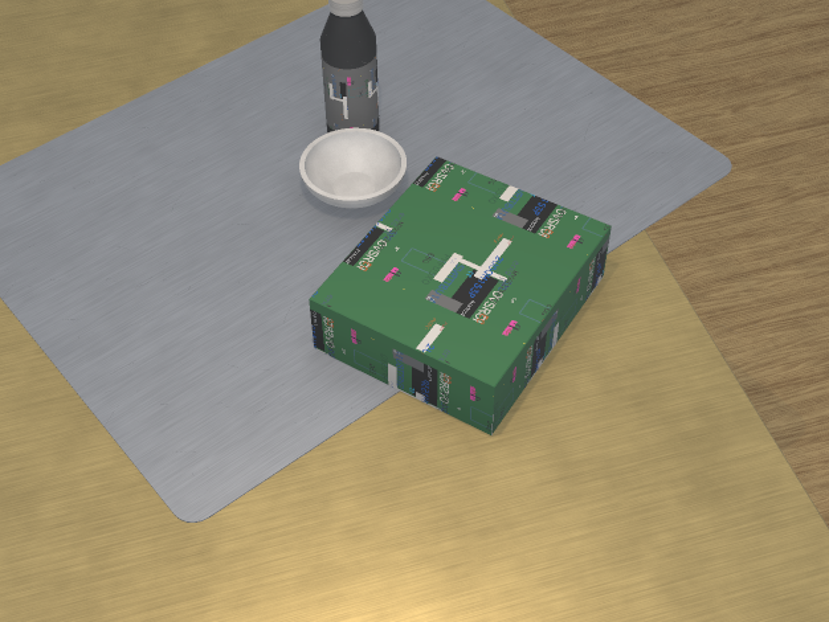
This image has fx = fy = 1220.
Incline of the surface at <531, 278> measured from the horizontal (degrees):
0°
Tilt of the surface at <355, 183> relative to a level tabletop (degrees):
0°
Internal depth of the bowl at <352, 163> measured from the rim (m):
0.028 meters
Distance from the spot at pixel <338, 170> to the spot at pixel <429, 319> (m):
0.247 meters
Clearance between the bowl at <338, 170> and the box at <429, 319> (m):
0.028 meters
